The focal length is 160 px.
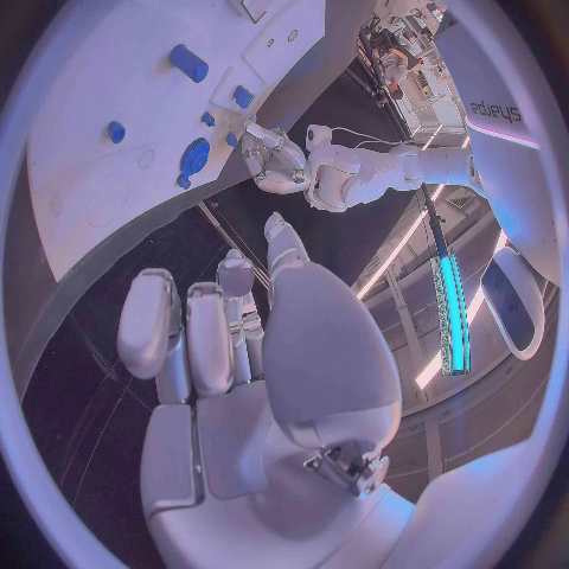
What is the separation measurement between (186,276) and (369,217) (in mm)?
1391

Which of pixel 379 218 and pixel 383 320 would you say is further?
pixel 383 320

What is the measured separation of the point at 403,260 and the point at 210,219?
383.0cm

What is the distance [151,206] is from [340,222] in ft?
4.01

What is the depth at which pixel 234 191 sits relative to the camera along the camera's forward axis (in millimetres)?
948

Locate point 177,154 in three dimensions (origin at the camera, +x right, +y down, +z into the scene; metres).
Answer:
(-0.155, -0.158, 0.183)

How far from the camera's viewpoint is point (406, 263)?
9.444ft

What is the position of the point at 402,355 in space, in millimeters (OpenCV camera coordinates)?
(2149, 990, 2191)

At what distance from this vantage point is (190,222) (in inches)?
29.58

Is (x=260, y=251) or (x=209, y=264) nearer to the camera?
(x=209, y=264)

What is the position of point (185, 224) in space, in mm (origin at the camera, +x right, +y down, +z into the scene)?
(-491, -251, 732)

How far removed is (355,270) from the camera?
1.32 meters

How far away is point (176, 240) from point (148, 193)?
609 mm

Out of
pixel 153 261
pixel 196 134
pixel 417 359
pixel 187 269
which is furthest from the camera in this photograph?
pixel 417 359

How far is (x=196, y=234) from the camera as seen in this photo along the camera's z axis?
78.2cm

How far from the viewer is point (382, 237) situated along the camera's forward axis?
125.2cm

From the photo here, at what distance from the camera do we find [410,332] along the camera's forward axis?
6.068 ft

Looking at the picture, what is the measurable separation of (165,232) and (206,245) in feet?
0.79

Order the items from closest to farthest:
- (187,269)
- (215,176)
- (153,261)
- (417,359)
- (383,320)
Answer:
(215,176) → (153,261) → (187,269) → (417,359) → (383,320)

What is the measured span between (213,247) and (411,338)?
2.61 metres

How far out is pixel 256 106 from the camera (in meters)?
0.26

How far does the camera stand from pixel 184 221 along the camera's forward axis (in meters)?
0.72

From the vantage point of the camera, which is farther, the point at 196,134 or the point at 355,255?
the point at 355,255
